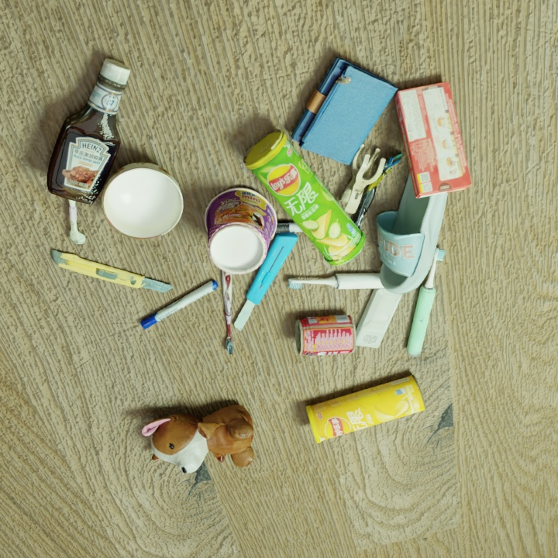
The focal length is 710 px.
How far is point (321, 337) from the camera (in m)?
1.177
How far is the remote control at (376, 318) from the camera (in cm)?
123.0
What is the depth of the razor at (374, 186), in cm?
108.8
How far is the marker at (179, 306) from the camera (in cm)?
116.5
